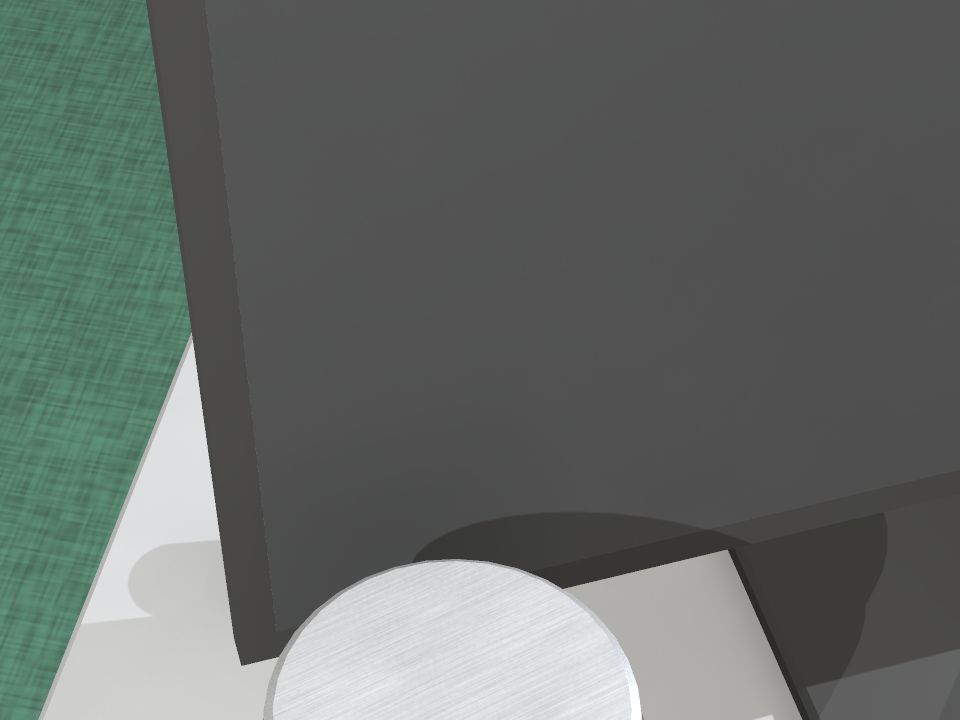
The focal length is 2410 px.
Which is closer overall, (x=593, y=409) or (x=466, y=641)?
(x=466, y=641)

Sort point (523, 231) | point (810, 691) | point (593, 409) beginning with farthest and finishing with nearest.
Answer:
1. point (810, 691)
2. point (593, 409)
3. point (523, 231)

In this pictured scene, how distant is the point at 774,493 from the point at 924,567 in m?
0.12

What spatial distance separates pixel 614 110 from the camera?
456 mm

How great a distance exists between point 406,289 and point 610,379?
2.41 inches

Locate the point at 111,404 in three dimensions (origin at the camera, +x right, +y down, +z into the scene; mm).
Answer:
(-296, 36, 1940)

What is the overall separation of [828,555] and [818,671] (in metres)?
0.04

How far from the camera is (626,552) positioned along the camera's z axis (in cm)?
56.9

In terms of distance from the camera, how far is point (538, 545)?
0.56 m

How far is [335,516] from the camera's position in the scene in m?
0.53

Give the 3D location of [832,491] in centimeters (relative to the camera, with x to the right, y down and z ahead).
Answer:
(8.4, 3.1, 57.3)

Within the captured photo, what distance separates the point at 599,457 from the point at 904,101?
0.11 meters

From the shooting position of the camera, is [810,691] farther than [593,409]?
Yes

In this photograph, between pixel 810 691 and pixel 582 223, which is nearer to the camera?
pixel 582 223

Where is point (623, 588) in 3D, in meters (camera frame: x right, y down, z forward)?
(0.040, 0.064, 0.676)

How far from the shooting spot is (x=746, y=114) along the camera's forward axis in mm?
467

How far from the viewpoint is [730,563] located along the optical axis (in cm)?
68.1

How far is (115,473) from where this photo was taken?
6.214ft

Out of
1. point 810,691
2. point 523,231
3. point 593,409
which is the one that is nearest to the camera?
point 523,231

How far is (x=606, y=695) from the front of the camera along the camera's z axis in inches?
18.67

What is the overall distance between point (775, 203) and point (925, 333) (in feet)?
0.22

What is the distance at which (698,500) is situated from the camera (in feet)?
1.84

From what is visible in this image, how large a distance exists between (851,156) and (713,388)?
0.227ft
